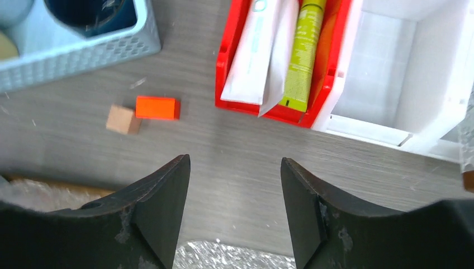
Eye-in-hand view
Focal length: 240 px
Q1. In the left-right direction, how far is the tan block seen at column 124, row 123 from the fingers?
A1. 14.0cm left

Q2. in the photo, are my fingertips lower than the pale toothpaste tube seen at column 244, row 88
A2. yes

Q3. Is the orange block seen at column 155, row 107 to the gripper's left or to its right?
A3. left

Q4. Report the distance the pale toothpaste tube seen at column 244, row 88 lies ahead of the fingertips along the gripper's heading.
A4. roughly 11.8cm

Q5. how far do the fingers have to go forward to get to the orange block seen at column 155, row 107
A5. roughly 13.8cm

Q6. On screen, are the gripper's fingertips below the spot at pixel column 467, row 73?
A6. yes

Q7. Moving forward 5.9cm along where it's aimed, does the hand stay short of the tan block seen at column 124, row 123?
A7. yes

